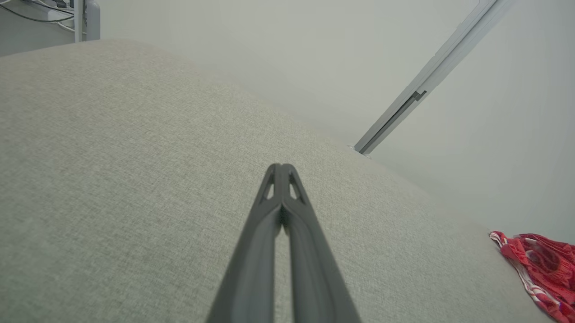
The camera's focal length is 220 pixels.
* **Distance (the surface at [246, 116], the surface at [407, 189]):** 33.5 cm
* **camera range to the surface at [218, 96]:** 36.0 cm
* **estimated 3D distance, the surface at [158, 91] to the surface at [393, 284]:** 37.4 cm
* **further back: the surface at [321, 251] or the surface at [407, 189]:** the surface at [407, 189]
